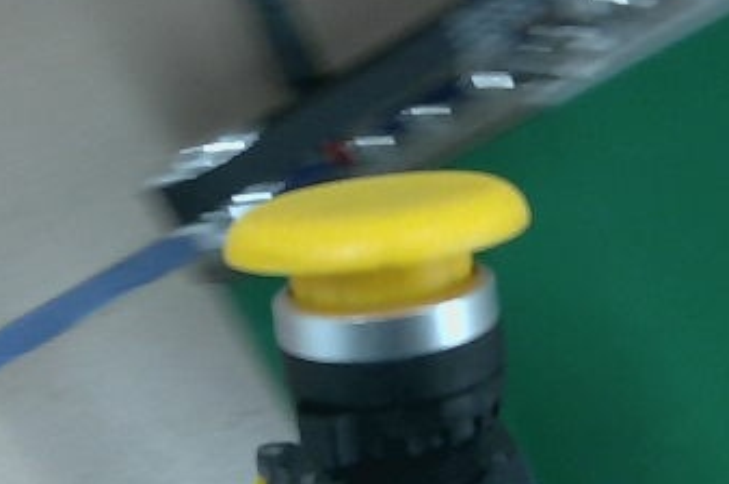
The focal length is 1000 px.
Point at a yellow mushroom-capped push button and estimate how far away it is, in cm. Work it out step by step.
Pixel: (375, 245)
Edges: (231, 265), (526, 223)
Span in the image = √((526 − 231)² + (265 − 223)²) = 298 px
Actual span ≈ 4.1 cm
Depth = focal length × actual span ÷ span in the image = 1000 × 4.1 ÷ 298 = 13.8 cm
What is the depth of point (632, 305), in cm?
22.8
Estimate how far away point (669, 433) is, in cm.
23.6
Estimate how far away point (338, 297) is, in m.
0.131
